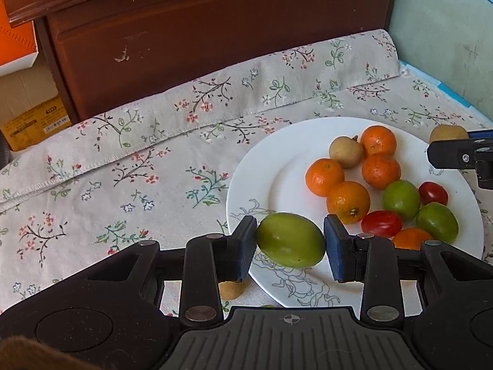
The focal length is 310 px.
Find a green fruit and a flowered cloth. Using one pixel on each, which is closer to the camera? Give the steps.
Green fruit: pixel (291, 245), depth ~ 14.0 cm
Flowered cloth: pixel (147, 143), depth ~ 27.5 cm
Depths: 14.0 < 27.5
Answer: green fruit
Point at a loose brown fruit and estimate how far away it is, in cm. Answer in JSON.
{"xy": [230, 289], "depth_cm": 17.1}
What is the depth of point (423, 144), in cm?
28.6
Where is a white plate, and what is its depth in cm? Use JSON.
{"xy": [276, 177], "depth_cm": 25.2}
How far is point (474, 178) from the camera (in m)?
0.278
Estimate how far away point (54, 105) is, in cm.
35.5
